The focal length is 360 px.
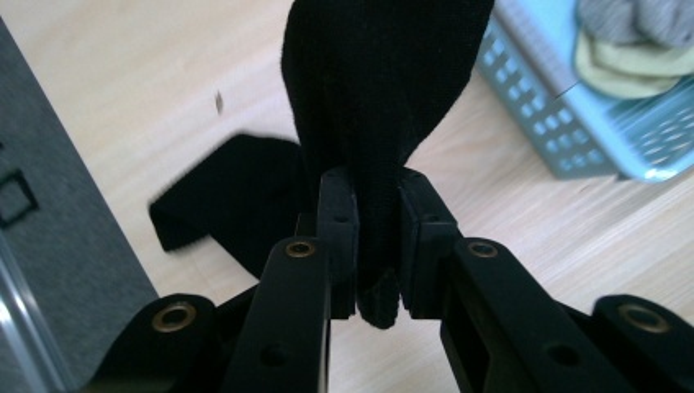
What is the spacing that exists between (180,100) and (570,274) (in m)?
0.317

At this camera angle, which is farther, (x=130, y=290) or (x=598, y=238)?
(x=130, y=290)

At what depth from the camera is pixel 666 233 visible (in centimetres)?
25.8

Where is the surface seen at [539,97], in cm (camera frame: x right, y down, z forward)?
(12.2, -6.2, 22.1)

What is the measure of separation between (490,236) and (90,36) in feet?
1.122

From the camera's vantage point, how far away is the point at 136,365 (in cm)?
5.1

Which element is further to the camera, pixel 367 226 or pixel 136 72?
pixel 136 72

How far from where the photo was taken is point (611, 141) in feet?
0.592

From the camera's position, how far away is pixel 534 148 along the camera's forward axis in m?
0.262

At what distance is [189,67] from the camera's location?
0.891 ft

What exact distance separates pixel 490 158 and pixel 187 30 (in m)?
0.252

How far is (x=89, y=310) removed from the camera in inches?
34.31

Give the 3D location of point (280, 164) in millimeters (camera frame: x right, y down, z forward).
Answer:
(-48, -23, 264)

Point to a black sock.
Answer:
(377, 90)

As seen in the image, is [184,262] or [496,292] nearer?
[496,292]

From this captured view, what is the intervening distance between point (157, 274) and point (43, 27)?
21.5 centimetres

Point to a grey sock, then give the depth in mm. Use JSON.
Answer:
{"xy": [630, 18], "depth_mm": 244}

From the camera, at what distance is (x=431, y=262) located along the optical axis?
84 millimetres

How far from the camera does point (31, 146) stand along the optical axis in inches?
35.69

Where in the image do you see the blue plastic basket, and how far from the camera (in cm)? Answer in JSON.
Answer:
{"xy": [565, 140], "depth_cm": 22.6}
